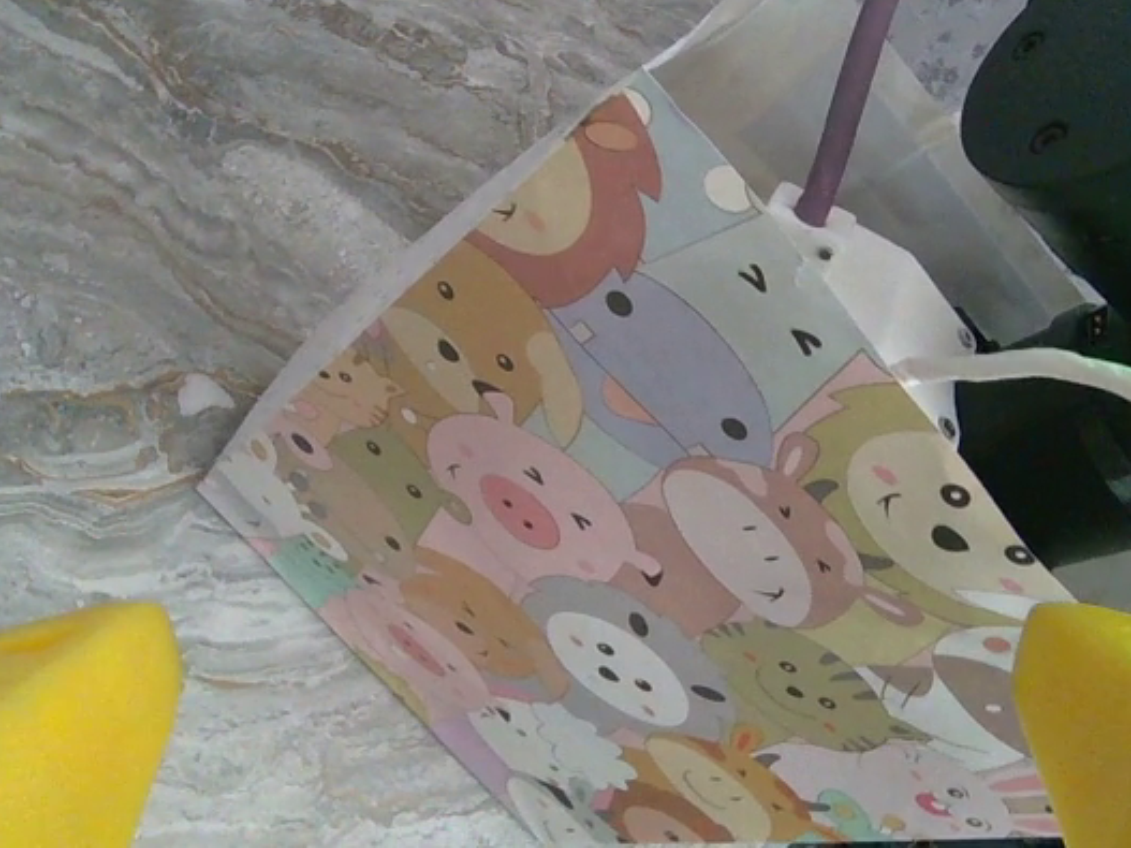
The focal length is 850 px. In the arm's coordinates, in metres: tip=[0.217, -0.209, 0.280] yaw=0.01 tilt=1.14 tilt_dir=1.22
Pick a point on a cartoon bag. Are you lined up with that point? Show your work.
Cartoon bag: at (599, 477)
Spot straight below the gripper: (101, 786)
Offset right in the image ~ 0.059 m
Offset up in the image ~ 0.060 m
Image right, in the arm's axes = (cos(yaw), sin(yaw)) = (cos(0.01), sin(0.01)) = (1.000, 0.010)
Image up, in the arm's axes = (-sin(yaw), cos(yaw)) = (-0.010, 1.000)
Move = offset right * image right + offset up * image up = 0.059 * (1.000, 0.010) + 0.060 * (-0.010, 1.000) = (0.058, 0.061) m
Target = tip + move = (0.217, -0.209) + (0.058, 0.061) = (0.275, -0.148) m
Distance to move = sqrt(0.058**2 + 0.061**2) = 0.084 m
Lined up (within 0.02 m)? 0.084 >= 0.02, so no
